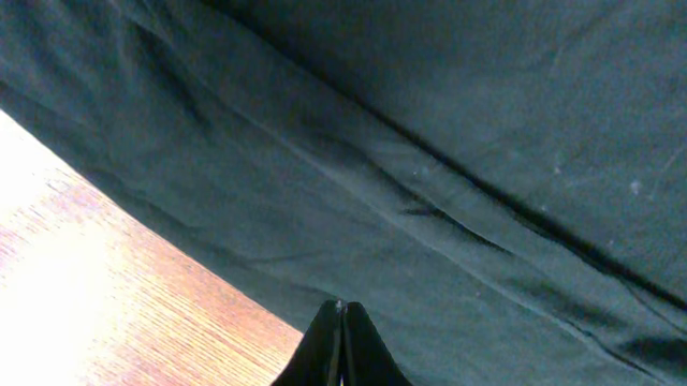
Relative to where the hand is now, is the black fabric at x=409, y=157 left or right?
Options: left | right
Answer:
right
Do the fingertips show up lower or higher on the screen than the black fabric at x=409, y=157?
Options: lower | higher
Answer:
lower
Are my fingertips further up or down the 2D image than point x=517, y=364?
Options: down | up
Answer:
up
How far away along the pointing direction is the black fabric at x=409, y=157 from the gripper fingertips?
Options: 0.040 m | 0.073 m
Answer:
0.073 m
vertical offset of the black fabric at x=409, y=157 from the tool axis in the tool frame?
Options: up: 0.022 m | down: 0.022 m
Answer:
up: 0.022 m
